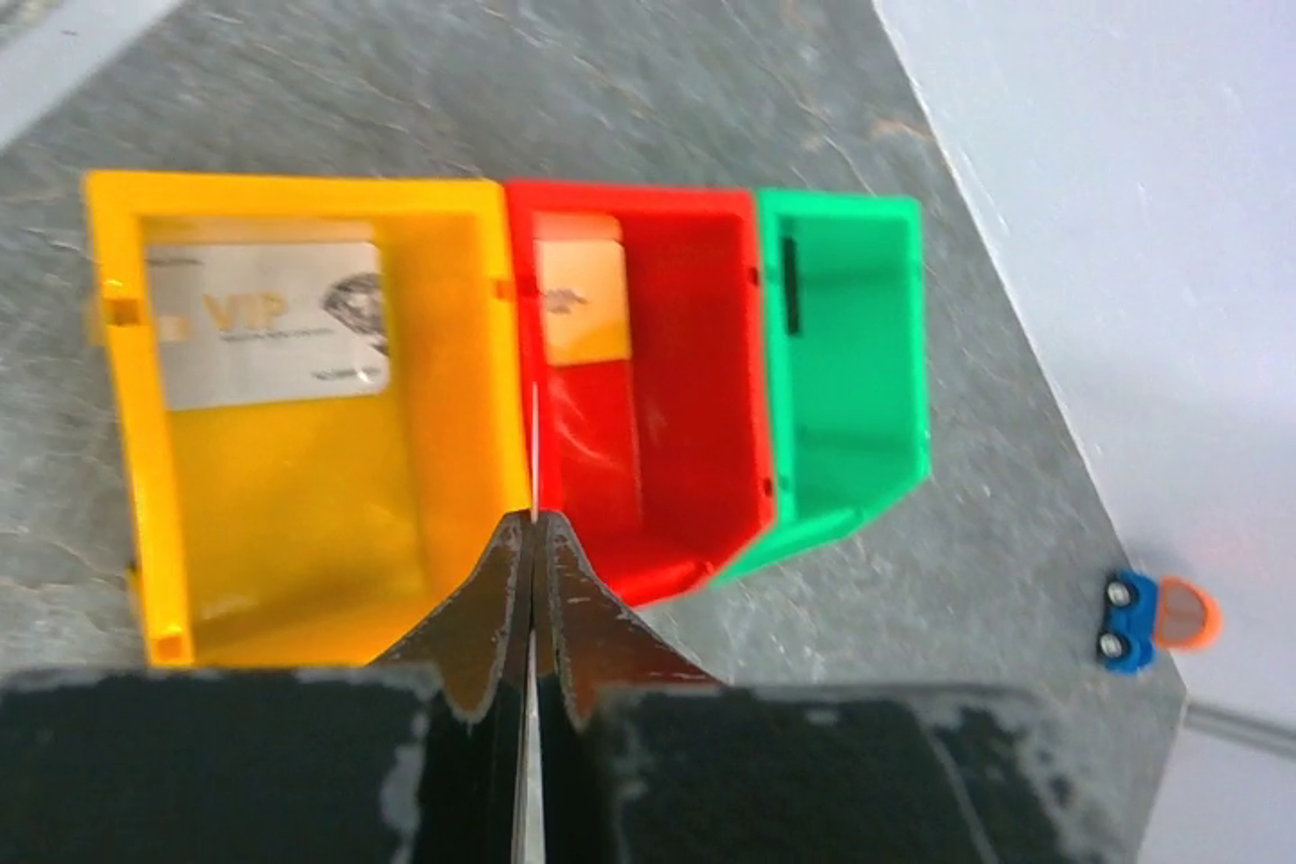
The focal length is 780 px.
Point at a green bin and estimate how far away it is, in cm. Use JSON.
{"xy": [850, 378], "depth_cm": 41.9}
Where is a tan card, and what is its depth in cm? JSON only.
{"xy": [580, 296], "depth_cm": 35.3}
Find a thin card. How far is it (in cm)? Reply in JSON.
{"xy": [533, 459], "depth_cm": 26.2}
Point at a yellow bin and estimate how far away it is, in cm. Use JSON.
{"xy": [310, 495], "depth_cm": 29.5}
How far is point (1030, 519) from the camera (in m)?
0.635
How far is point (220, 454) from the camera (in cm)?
27.7
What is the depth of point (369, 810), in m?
0.030
